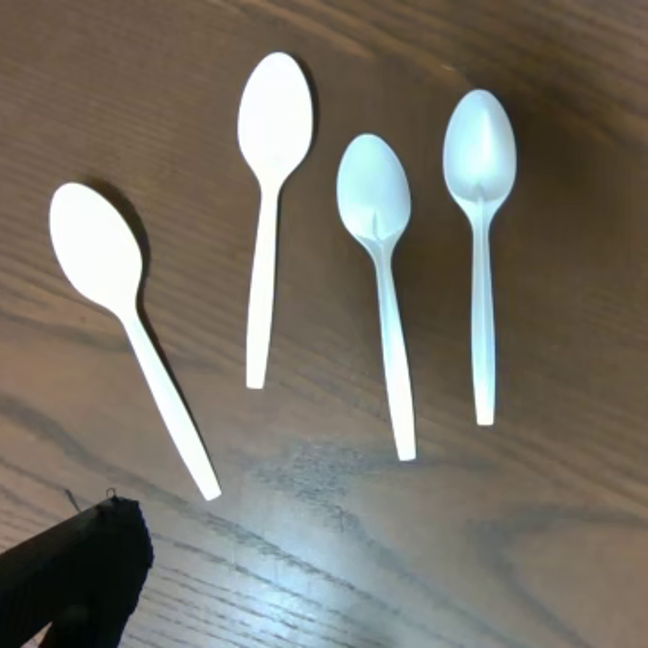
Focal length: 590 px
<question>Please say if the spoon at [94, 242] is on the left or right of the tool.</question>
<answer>left</answer>
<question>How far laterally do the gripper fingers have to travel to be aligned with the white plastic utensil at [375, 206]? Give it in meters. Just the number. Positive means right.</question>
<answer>-0.02</answer>
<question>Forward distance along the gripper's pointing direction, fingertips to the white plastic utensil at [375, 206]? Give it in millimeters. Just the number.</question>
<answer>223</answer>
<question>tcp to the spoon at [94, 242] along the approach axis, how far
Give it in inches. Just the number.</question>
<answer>8</answer>
